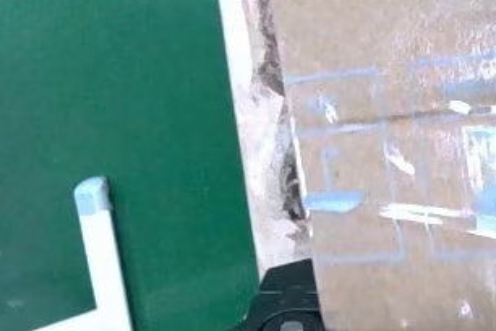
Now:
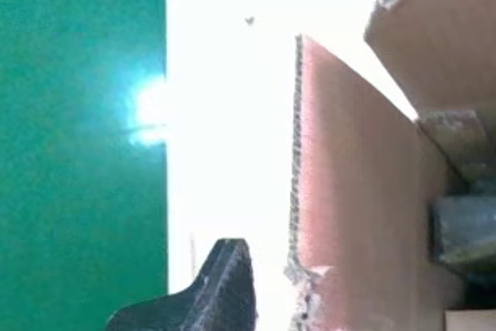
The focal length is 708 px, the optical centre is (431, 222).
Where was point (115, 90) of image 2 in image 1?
out of view
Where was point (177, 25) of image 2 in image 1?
out of view
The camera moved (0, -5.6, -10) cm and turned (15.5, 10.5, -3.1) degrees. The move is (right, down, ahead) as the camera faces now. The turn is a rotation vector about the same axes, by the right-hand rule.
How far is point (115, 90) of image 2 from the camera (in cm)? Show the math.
Same point in image 1: out of view, so can't triangulate
Depth ~ 52.0 cm
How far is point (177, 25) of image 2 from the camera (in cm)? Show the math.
Same point in image 1: out of view, so can't triangulate
Depth ~ 51.1 cm
